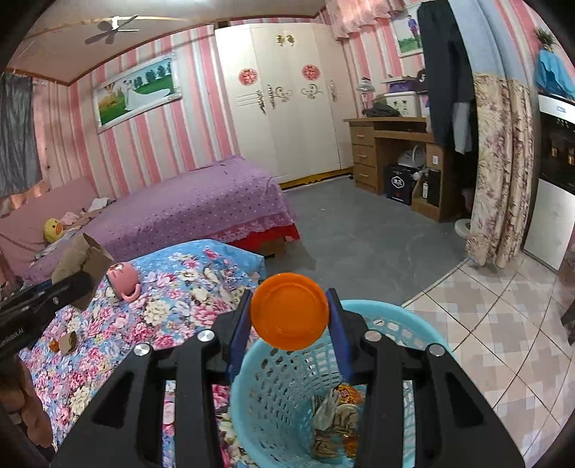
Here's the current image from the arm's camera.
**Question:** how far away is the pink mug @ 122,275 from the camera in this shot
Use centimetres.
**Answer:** It's 37.2 centimetres away.

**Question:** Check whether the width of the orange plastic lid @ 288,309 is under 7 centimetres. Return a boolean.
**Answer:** true

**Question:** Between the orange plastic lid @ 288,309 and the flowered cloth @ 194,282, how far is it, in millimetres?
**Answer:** It's about 349 millimetres.

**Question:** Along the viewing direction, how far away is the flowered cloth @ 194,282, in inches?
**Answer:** Its depth is about 15.6 inches.

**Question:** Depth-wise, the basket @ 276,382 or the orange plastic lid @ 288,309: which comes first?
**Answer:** The nearer one is the orange plastic lid.

